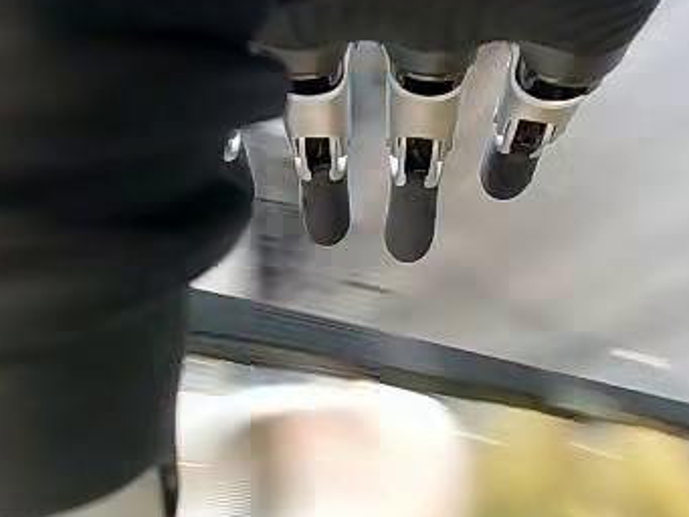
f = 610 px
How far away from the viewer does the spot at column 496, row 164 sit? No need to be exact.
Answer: 0.17 meters
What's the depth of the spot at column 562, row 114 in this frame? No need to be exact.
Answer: 0.14 meters
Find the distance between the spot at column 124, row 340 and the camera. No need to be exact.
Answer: 0.06 meters
